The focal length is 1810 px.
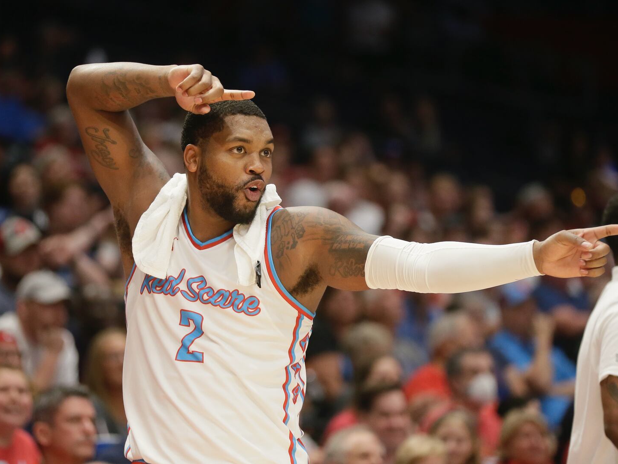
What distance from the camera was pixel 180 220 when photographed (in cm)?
667

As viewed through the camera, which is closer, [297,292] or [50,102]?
[297,292]

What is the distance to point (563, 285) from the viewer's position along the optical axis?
18.9m

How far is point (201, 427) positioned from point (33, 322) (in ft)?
19.3

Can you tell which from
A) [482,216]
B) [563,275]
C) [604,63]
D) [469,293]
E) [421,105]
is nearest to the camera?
[563,275]

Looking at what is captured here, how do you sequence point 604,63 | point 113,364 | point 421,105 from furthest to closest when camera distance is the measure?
point 604,63
point 421,105
point 113,364

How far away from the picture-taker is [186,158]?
6.57 meters

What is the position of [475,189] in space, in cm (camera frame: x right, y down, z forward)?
(198, -50, 2152)

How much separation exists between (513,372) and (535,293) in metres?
3.85

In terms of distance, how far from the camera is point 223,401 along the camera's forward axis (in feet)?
19.7

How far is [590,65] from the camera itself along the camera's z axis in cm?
2880

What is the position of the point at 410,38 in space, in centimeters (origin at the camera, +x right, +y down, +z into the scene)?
(147, -283, 2632)

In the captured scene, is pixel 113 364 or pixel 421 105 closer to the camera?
pixel 113 364

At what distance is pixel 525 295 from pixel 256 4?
763 centimetres

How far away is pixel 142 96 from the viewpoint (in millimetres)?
6594

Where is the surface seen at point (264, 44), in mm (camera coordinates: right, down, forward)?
(-582, -2454, 23661)

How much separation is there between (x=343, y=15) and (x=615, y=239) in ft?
62.2

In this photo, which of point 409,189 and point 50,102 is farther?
point 409,189

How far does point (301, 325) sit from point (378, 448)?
3933 mm

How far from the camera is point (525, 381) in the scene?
572 inches

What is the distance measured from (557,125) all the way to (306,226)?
21.2m

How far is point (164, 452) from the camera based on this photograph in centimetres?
601

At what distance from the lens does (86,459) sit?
9.40 m
